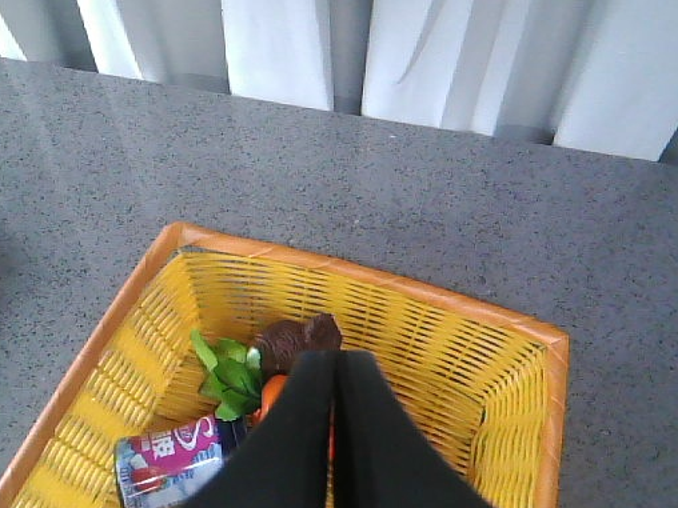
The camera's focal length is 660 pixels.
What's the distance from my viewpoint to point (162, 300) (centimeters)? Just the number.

44.8

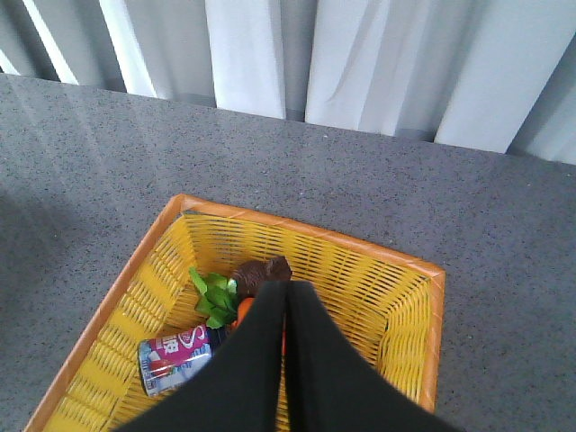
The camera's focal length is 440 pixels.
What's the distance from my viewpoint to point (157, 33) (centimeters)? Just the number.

58.1

